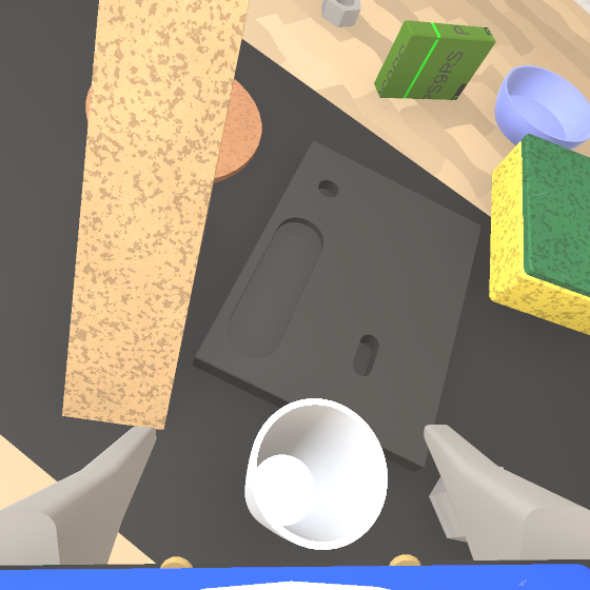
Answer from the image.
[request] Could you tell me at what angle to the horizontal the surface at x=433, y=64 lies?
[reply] around 90°
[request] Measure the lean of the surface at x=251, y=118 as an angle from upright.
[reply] around 90°
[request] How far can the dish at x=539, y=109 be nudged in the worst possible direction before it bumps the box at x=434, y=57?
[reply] around 2.5 centimetres
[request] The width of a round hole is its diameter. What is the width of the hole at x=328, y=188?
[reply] around 1.2 centimetres
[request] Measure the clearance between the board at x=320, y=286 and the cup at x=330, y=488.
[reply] around 1.7 centimetres
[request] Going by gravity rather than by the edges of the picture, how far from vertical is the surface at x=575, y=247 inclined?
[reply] around 90°
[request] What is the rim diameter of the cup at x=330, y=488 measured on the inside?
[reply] around 4.3 centimetres
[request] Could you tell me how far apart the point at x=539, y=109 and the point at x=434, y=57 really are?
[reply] around 11.8 centimetres
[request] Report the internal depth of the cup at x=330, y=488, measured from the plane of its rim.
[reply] around 5.1 centimetres
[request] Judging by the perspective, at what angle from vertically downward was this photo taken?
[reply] around 31°
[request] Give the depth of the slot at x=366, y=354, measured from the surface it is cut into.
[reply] around 1.0 centimetres
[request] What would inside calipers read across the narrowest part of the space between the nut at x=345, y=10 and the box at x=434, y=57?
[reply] around 5.9 centimetres
